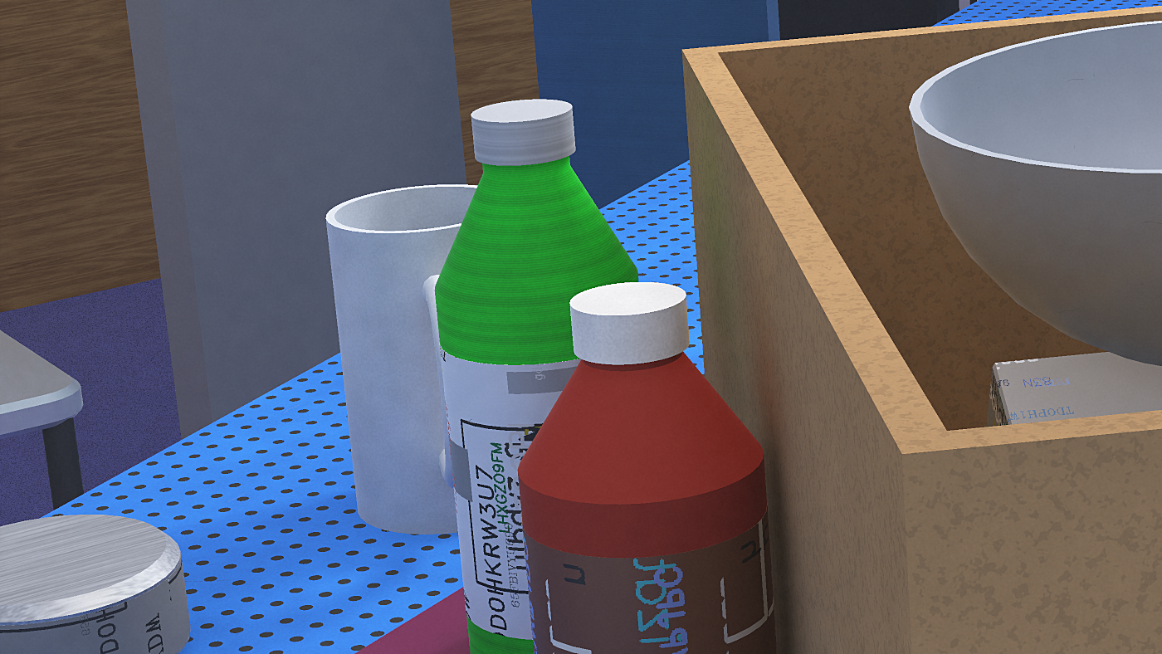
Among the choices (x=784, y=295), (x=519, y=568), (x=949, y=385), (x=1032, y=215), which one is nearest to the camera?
(x=784, y=295)

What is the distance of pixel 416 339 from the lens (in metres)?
0.955

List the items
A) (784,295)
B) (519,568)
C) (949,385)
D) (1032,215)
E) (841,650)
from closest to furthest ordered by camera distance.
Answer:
(841,650) < (784,295) < (1032,215) < (519,568) < (949,385)

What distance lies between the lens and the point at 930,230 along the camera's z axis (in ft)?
2.978

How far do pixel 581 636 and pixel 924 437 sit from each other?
212 millimetres

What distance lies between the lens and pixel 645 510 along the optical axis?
698 millimetres

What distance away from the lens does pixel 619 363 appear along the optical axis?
27.75 inches

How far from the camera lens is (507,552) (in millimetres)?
833

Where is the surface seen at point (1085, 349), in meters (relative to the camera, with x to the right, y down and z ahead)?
(0.167, 0.008, 0.923)

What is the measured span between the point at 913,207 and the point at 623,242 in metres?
0.435

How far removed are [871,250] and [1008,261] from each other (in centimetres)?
16.6

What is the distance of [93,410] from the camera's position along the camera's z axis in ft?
12.659

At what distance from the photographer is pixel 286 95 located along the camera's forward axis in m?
3.103

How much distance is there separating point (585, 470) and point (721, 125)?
0.133m

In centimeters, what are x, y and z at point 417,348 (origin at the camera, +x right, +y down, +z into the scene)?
(-5.6, 0.7, 95.6)

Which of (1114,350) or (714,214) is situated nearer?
(1114,350)

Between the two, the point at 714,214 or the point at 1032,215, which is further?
the point at 714,214

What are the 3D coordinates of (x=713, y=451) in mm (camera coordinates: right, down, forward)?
(34, 32, 707)

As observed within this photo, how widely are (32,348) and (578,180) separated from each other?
3.453 meters

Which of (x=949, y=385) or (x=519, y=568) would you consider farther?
(x=949, y=385)

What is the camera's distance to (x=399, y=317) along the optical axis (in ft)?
3.128

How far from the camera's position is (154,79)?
292.1 centimetres

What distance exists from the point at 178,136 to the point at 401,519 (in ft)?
6.580
